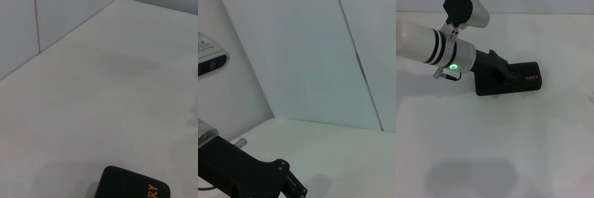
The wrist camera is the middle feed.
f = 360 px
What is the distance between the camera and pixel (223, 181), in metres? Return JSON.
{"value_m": 0.399}

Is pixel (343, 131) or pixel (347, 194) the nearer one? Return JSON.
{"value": "pixel (347, 194)"}

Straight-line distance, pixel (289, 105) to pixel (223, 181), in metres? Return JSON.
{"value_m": 0.517}

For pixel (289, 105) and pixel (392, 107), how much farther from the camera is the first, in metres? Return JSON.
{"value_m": 0.289}

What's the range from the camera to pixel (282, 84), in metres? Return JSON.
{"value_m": 0.881}

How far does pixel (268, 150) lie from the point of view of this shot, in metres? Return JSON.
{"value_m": 0.792}

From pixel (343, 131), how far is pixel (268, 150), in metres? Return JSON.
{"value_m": 0.172}

